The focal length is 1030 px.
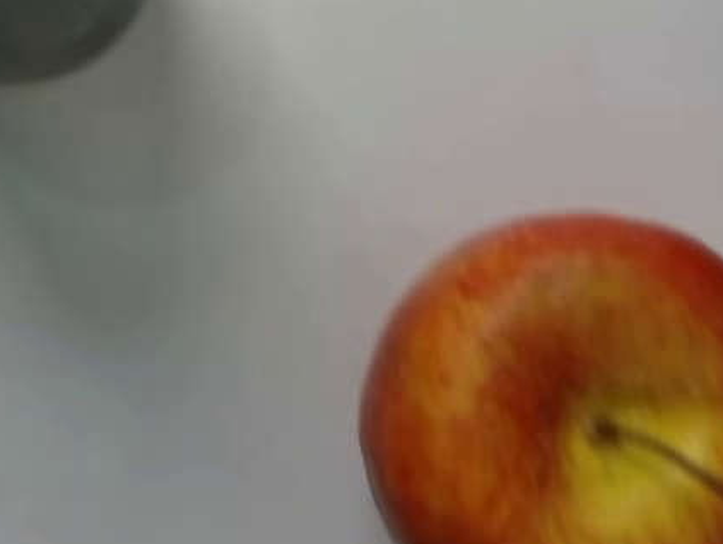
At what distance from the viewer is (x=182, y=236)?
0.755 feet

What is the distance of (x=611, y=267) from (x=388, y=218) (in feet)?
0.24

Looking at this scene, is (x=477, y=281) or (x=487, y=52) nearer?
(x=477, y=281)

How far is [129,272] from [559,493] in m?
0.11

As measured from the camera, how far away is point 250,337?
0.23 meters

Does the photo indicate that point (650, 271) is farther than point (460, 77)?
No

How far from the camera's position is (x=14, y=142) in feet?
0.75

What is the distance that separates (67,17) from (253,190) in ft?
0.18

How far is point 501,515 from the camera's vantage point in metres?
0.16

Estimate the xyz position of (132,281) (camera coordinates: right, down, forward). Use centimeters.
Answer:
(-5.1, 0.2, 23.0)

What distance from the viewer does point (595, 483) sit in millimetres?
164

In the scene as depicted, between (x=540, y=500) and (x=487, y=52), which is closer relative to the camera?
(x=540, y=500)

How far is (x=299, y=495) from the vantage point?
23.0 centimetres

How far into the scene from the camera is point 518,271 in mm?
168

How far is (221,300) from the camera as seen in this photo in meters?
0.23

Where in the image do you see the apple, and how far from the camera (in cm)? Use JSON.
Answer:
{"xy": [581, 430], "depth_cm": 16.8}

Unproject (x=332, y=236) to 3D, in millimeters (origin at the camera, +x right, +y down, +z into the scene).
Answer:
(-7, -8, 231)

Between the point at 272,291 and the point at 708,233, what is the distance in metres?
0.10
